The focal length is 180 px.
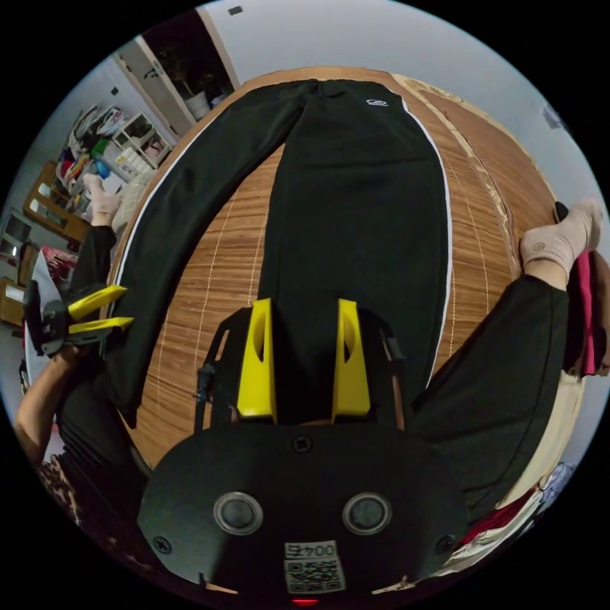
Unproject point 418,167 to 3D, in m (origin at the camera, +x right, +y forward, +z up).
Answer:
(0.178, 0.193, 0.223)

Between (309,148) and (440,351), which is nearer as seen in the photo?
(440,351)

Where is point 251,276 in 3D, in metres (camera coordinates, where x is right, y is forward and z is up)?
(-0.066, 0.205, 0.039)

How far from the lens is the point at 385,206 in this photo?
7.48 inches

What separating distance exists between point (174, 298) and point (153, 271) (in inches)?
2.75

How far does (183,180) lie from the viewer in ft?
0.810

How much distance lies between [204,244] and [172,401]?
0.237 m

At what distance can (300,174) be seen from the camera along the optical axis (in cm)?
21.2

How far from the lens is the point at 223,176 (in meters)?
0.234

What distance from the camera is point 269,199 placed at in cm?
22.4

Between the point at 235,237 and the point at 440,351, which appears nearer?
the point at 440,351

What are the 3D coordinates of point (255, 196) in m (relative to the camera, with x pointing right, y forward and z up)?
(-0.076, 0.229, 0.168)

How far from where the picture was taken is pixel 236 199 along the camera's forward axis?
0.233 meters

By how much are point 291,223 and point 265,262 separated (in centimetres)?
5.8

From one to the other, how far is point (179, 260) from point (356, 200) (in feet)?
0.855

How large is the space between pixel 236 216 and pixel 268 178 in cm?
8.4

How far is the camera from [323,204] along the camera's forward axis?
0.658ft

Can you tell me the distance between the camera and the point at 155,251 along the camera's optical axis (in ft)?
0.738

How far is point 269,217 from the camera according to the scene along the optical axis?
0.699ft

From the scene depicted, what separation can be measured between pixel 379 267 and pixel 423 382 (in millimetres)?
136
